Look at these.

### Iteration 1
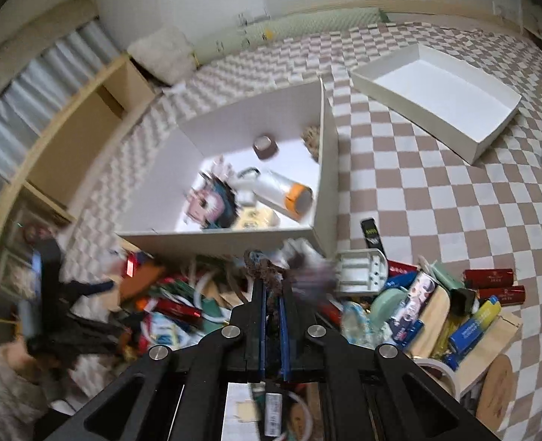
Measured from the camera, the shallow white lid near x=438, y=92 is 358 millimetres away.

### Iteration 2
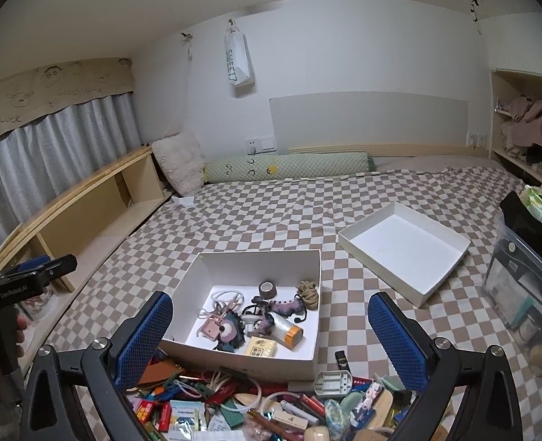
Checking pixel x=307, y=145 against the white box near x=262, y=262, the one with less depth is the white box near x=262, y=262.
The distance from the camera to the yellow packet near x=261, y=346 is 404 millimetres.
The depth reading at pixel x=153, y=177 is 1080 millimetres.
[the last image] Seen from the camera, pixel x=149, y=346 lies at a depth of 82 millimetres.
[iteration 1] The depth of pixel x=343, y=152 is 379 millimetres.
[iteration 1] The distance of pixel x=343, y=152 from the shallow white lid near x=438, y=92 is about 302 millimetres.
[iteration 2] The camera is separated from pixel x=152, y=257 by 758 millimetres.
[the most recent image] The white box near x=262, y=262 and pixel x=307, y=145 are 875 millimetres apart.
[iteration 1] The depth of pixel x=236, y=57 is 839 millimetres.
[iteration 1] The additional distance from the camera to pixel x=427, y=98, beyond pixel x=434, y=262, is 136 millimetres.
